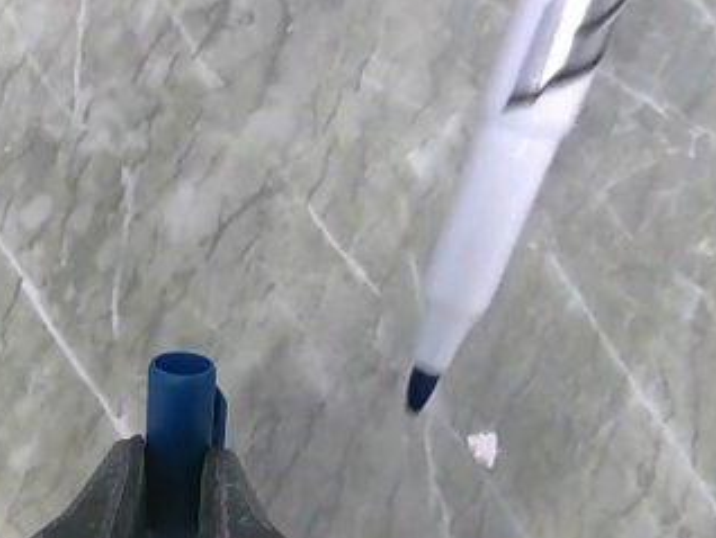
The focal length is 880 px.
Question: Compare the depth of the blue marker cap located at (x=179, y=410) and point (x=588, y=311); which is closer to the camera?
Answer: The blue marker cap located at (x=179, y=410).

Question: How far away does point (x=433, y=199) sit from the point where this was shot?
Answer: 25.5 cm.

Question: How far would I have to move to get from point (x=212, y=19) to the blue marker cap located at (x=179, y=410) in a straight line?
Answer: 15.0 cm.

